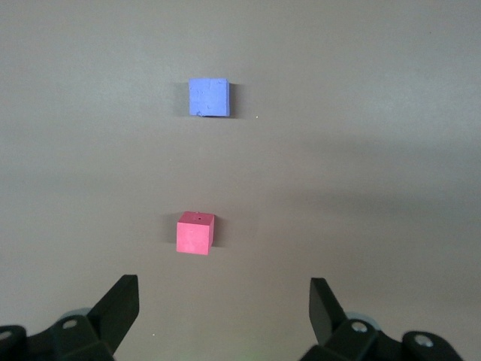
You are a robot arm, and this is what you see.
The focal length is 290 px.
The move that takes the tool tip to the purple-blue cube at 207,93, in its own frame, is 4.7 centimetres to the left, 18.1 centimetres up and 32.6 centimetres forward.
To be level with the pinkish-red cube at 194,225, the gripper must still advance 36.1 centimetres.
Measured left/right from the fingertips, the pinkish-red cube at 194,225 sits 7.8 centimetres to the left.
